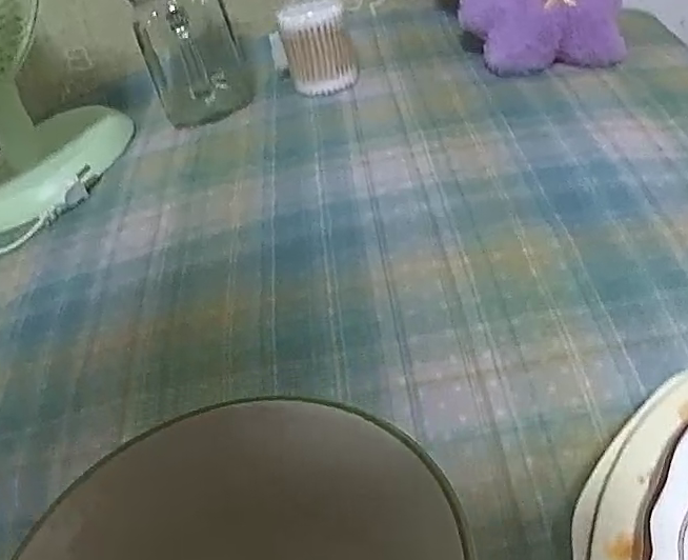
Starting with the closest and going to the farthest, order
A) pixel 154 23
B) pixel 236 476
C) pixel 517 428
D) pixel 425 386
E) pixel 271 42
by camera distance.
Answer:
pixel 236 476
pixel 517 428
pixel 425 386
pixel 154 23
pixel 271 42

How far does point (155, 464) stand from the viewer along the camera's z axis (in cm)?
16.5

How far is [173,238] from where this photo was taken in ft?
1.378

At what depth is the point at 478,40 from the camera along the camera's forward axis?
1.840 ft

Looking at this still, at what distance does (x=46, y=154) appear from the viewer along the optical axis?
1.763ft

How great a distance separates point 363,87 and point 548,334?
30.5cm

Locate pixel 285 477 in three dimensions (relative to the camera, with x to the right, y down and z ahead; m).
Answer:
(-0.015, 0.049, 0.158)

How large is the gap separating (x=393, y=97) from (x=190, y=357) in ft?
0.903

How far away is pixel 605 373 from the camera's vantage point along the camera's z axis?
274mm

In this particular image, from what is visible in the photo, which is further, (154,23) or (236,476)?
(154,23)

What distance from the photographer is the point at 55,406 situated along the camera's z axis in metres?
0.333

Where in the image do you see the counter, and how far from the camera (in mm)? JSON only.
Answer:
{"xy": [403, 238], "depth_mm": 368}

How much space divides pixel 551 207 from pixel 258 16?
39.1cm

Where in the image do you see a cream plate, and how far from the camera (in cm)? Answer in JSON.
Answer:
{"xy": [598, 536], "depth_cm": 18.1}

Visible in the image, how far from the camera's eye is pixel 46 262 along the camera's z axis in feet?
1.456

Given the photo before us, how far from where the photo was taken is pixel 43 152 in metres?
0.541

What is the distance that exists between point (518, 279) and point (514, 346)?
4.6 cm

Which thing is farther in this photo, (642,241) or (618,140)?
(618,140)

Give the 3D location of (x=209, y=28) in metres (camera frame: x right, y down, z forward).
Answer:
(-0.106, -0.203, 0.481)
